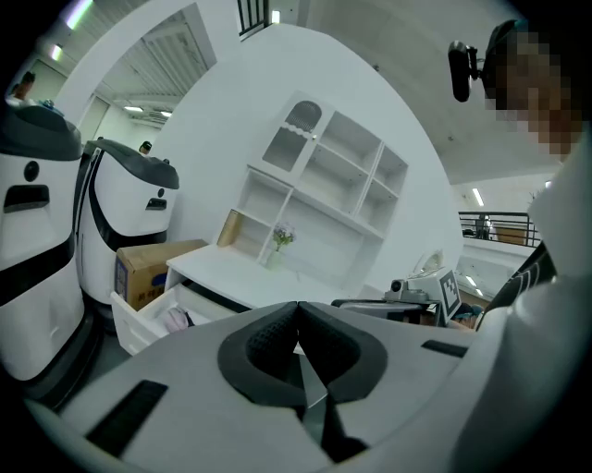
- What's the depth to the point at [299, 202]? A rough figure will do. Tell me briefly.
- 107 cm.
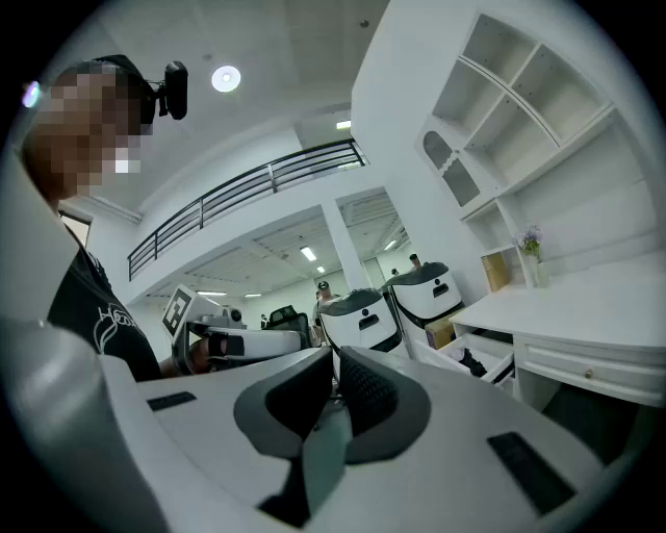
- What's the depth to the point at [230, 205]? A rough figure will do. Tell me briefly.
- 250 cm.
